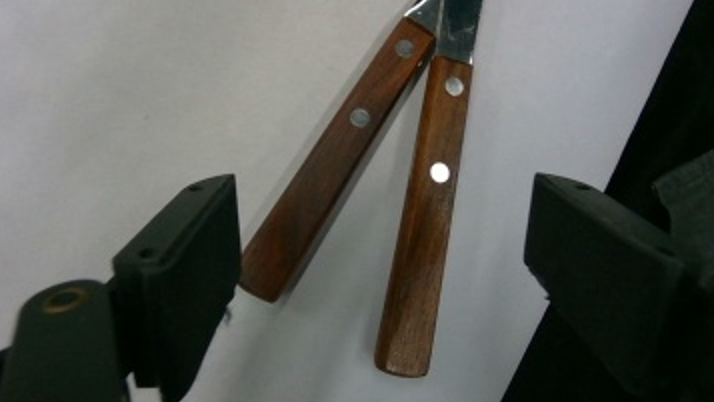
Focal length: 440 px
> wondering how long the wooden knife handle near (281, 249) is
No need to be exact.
I'd guess 10 cm.
